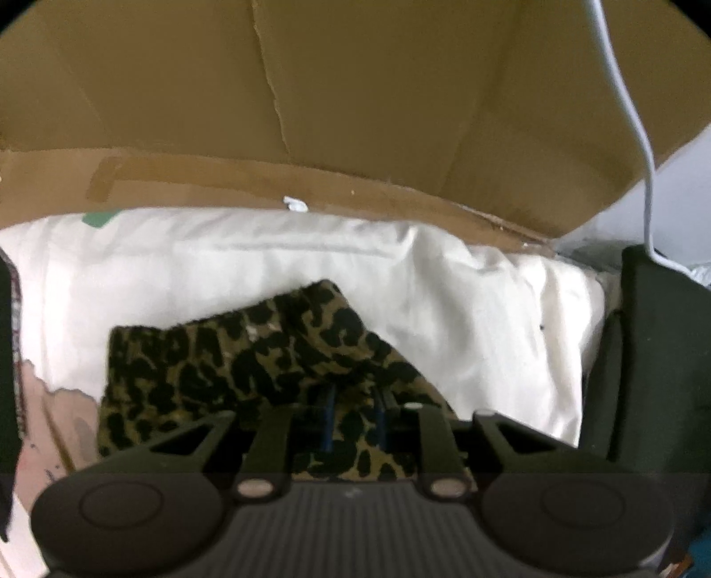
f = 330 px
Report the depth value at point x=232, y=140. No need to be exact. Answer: The camera is 9 inches from point x=232, y=140.
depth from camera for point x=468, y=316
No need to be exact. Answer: It's roughly 8 inches from the lens.
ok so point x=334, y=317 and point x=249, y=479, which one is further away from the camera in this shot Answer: The more distant is point x=334, y=317.
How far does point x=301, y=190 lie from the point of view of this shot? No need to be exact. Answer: 9 inches.
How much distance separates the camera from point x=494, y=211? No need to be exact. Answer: I'd say 9 inches.
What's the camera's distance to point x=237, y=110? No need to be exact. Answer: Maybe 8 inches.
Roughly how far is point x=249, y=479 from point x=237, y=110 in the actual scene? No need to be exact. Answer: 9 inches or so.
